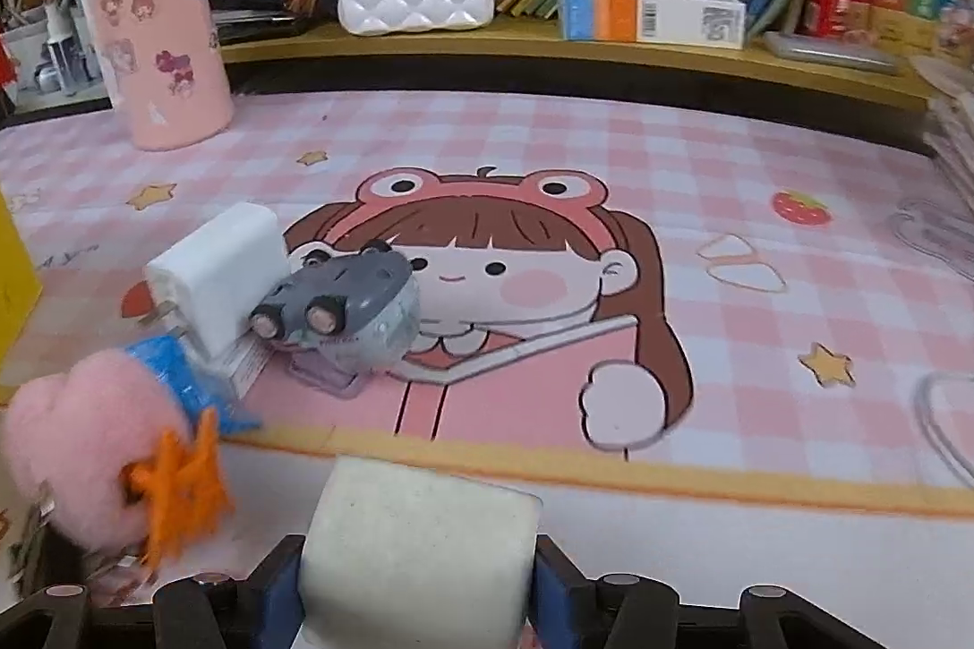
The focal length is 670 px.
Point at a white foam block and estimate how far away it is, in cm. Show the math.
Location: (423, 584)
Edges: (303, 549), (528, 598)
Span in pixels = √((528 - 303)² + (598 - 549)²) = 230 px
True span ≈ 4.2 cm
Distance = focal length · true span / span in pixels = 670 · 4.2 / 230 = 12.2 cm
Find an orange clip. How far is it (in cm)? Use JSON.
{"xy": [182, 490], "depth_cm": 18.9}
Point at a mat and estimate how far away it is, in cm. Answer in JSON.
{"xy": [750, 422], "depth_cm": 22.6}
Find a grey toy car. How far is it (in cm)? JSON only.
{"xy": [347, 302], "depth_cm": 22.1}
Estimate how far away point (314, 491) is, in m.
0.226
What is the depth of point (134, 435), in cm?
18.6
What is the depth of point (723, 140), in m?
0.399
